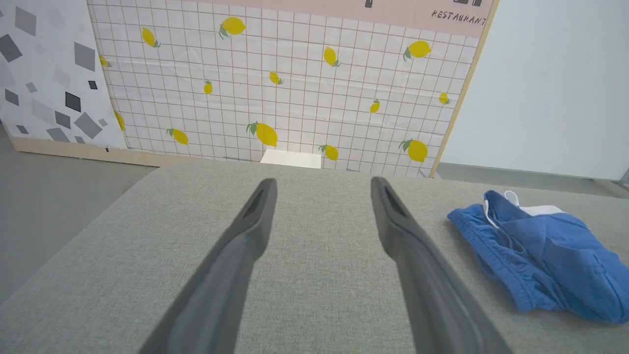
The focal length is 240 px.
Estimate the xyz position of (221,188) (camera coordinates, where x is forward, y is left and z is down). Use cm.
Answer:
(35.5, 13.7, 3.2)

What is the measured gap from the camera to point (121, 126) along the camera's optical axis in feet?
2.978

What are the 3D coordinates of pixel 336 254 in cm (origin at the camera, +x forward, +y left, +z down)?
(25.6, -2.5, 9.5)

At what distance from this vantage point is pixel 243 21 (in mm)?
722

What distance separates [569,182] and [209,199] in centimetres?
171.7

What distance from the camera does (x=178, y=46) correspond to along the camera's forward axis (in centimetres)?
75.8

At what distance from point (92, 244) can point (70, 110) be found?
0.973 m

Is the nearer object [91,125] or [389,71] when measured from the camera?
[389,71]

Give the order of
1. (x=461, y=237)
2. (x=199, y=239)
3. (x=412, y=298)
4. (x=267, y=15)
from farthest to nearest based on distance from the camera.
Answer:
1. (x=267, y=15)
2. (x=461, y=237)
3. (x=199, y=239)
4. (x=412, y=298)

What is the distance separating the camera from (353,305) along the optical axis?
8.30 inches

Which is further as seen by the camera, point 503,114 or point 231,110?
point 503,114

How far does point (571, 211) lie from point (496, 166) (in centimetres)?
90.0

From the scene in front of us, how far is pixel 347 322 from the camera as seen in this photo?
199 millimetres

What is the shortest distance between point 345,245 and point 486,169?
121.3 cm

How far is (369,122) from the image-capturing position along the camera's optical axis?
87.2 cm

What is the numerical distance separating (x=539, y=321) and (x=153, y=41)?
1060 millimetres

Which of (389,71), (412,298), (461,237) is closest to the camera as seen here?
(412,298)

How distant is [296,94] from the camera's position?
0.829m

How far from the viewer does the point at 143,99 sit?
2.788 ft

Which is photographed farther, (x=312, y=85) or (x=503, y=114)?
(x=503, y=114)

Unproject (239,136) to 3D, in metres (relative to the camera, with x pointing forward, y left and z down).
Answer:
(0.915, 0.284, -0.117)

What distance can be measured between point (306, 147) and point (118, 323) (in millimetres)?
783

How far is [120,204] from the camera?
1.081 feet
